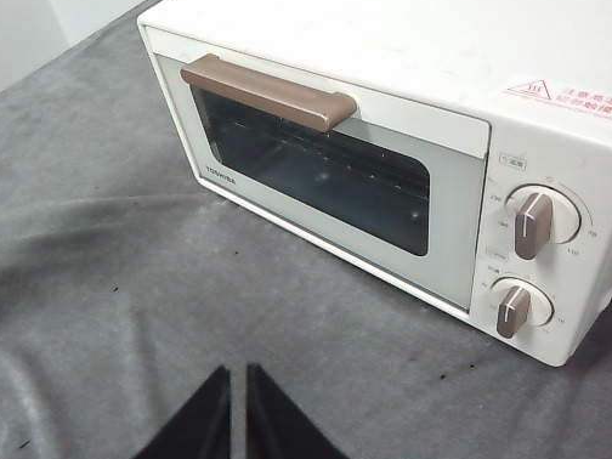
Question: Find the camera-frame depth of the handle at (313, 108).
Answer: 13.0 in, roughly.

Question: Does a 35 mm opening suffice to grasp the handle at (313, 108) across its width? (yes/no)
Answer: Yes

